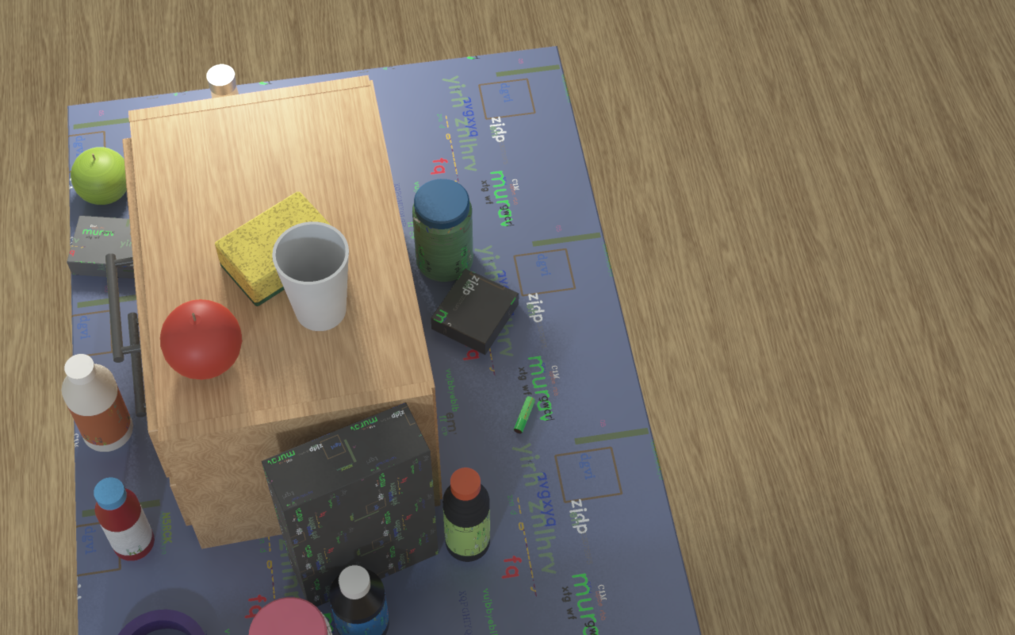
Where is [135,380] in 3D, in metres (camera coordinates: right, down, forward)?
(-0.405, 0.069, 1.677)

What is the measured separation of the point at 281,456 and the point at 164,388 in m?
0.135

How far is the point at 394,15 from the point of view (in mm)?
3337

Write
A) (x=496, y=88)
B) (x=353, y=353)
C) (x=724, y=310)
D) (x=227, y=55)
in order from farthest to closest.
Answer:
(x=227, y=55) → (x=724, y=310) → (x=496, y=88) → (x=353, y=353)

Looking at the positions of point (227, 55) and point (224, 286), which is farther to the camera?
point (227, 55)

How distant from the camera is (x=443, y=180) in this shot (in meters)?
1.759

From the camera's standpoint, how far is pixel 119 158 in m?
1.860

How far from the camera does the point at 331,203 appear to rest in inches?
62.47

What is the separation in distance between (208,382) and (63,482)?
4.528 ft

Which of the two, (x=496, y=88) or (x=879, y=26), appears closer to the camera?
(x=496, y=88)

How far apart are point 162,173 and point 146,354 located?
0.210 meters

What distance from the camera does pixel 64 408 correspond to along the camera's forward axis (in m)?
2.817

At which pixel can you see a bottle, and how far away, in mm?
(359, 602), 1514 mm

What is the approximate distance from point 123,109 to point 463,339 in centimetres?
56.2

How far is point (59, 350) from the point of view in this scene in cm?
288.3

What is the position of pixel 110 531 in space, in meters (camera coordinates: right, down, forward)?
(-0.407, 0.219, 1.578)

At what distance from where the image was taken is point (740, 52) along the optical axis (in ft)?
10.780

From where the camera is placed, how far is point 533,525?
5.462 feet
